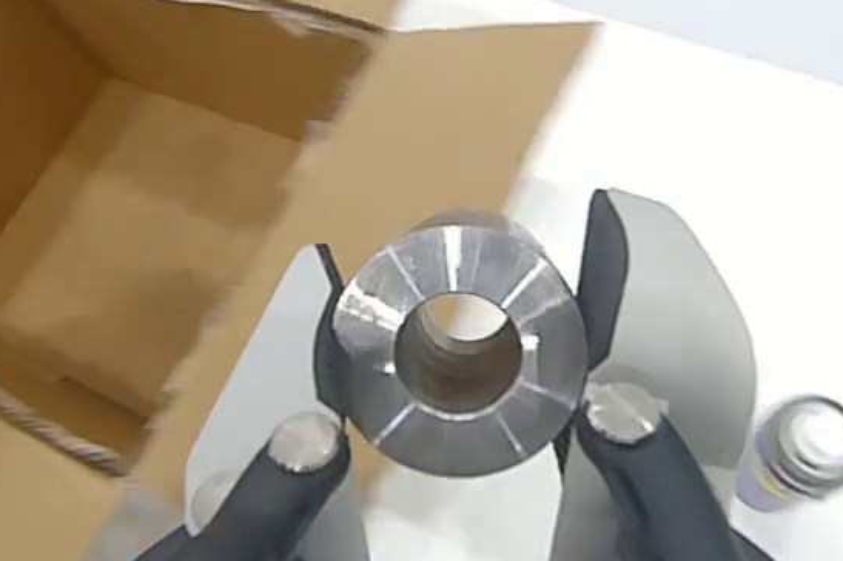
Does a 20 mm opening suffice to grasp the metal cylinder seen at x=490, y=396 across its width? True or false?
false
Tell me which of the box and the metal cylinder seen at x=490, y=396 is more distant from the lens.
the box
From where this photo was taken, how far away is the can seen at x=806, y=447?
312 mm
